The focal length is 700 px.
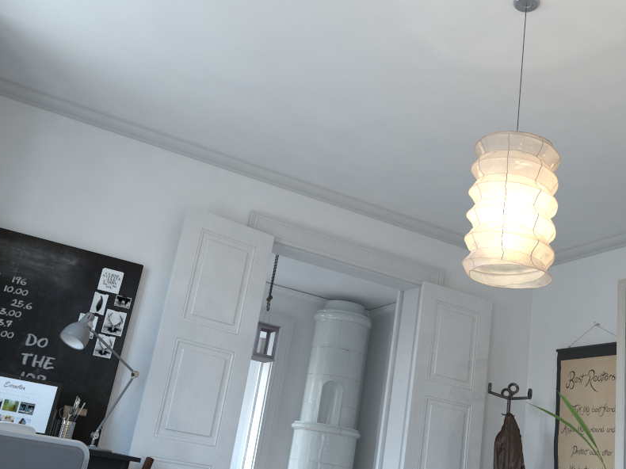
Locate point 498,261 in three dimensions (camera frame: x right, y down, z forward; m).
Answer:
(0.65, 0.10, 2.44)

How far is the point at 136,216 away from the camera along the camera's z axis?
470cm

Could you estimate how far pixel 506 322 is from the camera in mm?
5794

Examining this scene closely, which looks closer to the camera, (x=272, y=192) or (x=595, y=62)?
(x=595, y=62)

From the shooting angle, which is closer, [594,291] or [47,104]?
[47,104]

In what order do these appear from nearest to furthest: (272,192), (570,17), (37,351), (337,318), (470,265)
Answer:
1. (470,265)
2. (570,17)
3. (37,351)
4. (272,192)
5. (337,318)

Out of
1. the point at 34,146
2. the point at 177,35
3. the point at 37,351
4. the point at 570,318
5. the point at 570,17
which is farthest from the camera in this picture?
the point at 570,318

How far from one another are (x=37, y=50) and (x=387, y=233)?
2.79 m

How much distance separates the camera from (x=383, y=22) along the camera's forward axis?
326 centimetres

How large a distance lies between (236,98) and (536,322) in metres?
3.25

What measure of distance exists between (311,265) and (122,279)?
9.73 feet

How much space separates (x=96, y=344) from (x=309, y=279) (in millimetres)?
3620

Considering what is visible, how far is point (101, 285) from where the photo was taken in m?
4.44

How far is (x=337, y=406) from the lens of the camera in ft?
25.3

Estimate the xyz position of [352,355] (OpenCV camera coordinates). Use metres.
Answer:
(0.44, 1.35, 7.87)

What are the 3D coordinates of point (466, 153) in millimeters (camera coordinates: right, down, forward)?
(957, -507, 4344)

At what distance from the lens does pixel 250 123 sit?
14.6 ft

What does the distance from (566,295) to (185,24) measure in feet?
12.2

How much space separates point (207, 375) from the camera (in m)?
4.53

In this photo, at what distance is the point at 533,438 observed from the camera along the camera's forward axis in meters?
5.49

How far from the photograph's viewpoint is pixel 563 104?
364cm

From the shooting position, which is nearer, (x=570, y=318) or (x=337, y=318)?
(x=570, y=318)

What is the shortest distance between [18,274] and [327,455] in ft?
13.9
